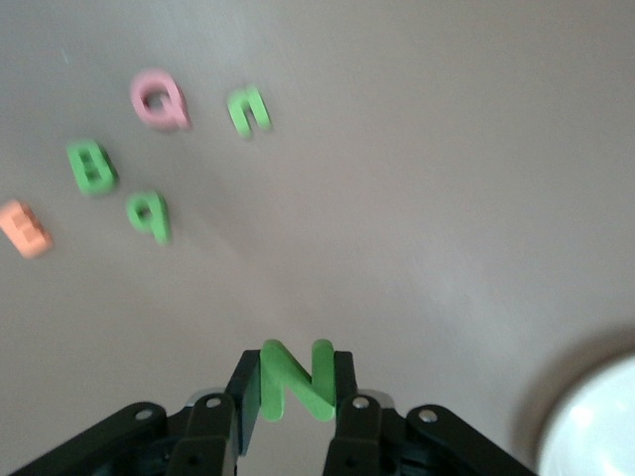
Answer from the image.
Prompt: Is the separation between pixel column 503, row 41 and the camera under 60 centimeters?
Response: Yes.

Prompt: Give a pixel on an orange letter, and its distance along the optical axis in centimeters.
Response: column 25, row 227, 26.5 centimeters

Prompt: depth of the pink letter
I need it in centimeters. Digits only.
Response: 25.9

